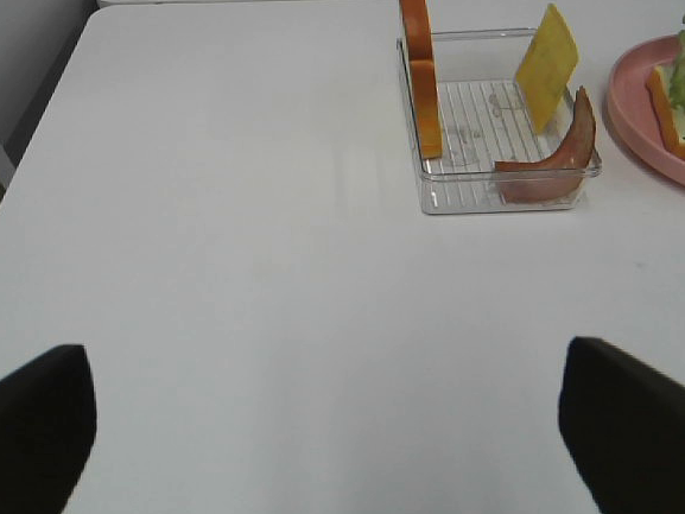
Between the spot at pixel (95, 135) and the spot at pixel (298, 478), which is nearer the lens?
spot at pixel (298, 478)

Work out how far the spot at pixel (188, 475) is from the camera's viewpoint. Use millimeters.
351

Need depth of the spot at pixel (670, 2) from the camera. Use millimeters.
662

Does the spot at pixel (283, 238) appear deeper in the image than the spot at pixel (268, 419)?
yes

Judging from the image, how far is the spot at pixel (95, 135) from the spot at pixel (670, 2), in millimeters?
635

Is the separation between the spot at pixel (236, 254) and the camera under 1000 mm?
yes

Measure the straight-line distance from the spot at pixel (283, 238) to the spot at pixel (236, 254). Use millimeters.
38

